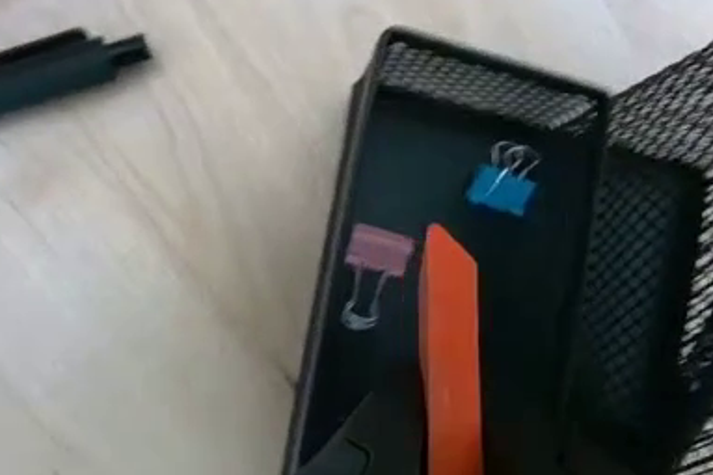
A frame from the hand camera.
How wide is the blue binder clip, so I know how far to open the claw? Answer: roughly 16 millimeters
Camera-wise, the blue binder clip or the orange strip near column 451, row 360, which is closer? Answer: The orange strip sits closer.
